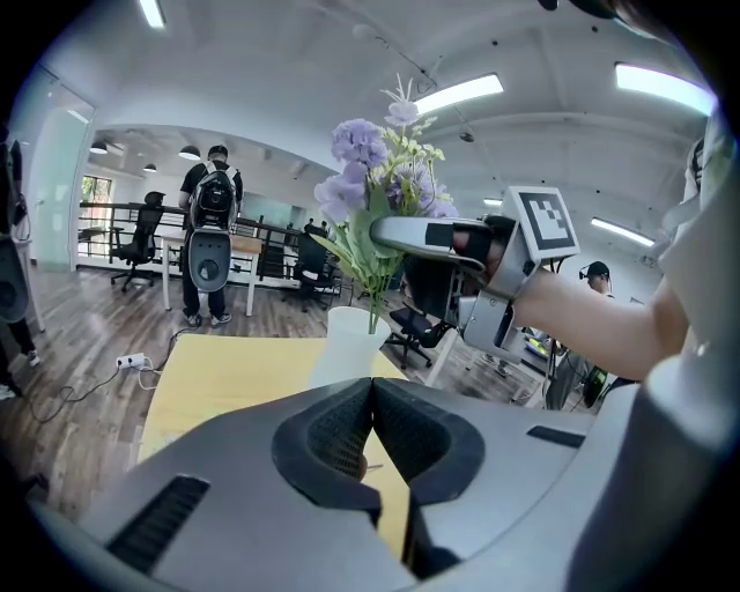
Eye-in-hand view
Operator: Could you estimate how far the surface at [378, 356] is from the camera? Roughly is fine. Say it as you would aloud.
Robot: Sixty-two centimetres.
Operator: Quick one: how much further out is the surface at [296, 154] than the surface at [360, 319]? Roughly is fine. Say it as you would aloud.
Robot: Two hundred eight centimetres.
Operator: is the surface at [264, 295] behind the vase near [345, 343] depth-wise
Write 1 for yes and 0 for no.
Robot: 1
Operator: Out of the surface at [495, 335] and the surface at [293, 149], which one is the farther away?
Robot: The surface at [293, 149].
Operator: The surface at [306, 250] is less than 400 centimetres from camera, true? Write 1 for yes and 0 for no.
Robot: 1
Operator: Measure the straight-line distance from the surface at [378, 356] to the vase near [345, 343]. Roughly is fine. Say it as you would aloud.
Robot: Forty-six centimetres.
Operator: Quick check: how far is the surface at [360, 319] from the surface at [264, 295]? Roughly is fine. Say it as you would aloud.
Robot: Two hundred seventy-six centimetres.
